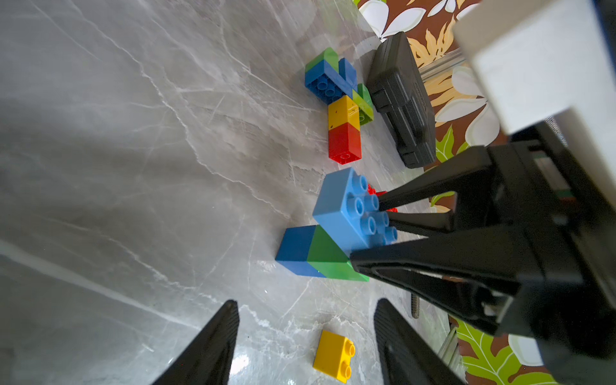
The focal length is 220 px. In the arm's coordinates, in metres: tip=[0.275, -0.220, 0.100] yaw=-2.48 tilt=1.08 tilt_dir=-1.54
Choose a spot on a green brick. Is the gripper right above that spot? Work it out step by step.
Green brick: at (328, 258)
Spot straight below the gripper: (213, 296)
Gap right in the picture ≈ 0.053 m
Gap up in the picture ≈ 0.023 m
Picture right, in the arm's axes = (cos(yaw), sin(yaw)) = (cos(-2.48), sin(-2.48)) = (-0.789, -0.614)
Picture up, in the arm's axes = (-sin(yaw), cos(yaw)) = (0.614, -0.789)
Move = gap right · picture right + gap up · picture up = 0.053 · (-0.789, -0.614) + 0.023 · (0.614, -0.789) = (-0.028, -0.051) m
Goal = tip + move = (0.275, -0.220) + (-0.028, -0.051) = (0.247, -0.271) m
Length of the move = √((-0.028)² + (-0.051)²) = 0.058 m
Lined up (within 0.02 m)? 0.058 ≥ 0.02, so no
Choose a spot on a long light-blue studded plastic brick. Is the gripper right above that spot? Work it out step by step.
Long light-blue studded plastic brick: at (347, 214)
Spot straight below the gripper: (213, 296)
Gap right in the picture ≈ 0.016 m
Gap up in the picture ≈ 0.042 m
Picture right, in the arm's axes = (cos(yaw), sin(yaw)) = (cos(-2.48), sin(-2.48)) = (-0.789, -0.614)
Picture up, in the arm's axes = (-sin(yaw), cos(yaw)) = (0.614, -0.789)
Move = gap right · picture right + gap up · picture up = 0.016 · (-0.789, -0.614) + 0.042 · (0.614, -0.789) = (0.013, -0.043) m
Goal = tip + move = (0.275, -0.220) + (0.013, -0.043) = (0.288, -0.263) m
Length of the move = √(0.013² + (-0.043)²) = 0.045 m
Lined up (within 0.02 m)? 0.045 ≥ 0.02, so no
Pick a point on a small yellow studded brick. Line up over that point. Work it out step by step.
Small yellow studded brick: at (337, 348)
Spot straight below the gripper: (213, 296)
Gap right in the picture ≈ 0.117 m
Gap up in the picture ≈ -0.050 m
Picture right, in the arm's axes = (cos(yaw), sin(yaw)) = (cos(-2.48), sin(-2.48)) = (-0.789, -0.614)
Picture up, in the arm's axes = (-sin(yaw), cos(yaw)) = (0.614, -0.789)
Move = gap right · picture right + gap up · picture up = 0.117 · (-0.789, -0.614) + (-0.050) · (0.614, -0.789) = (-0.123, -0.032) m
Goal = tip + move = (0.275, -0.220) + (-0.123, -0.032) = (0.152, -0.252) m
Length of the move = √((-0.123)² + (-0.032)²) = 0.127 m
Lined up already (within 0.02 m)? 0.127 ≥ 0.02, so no
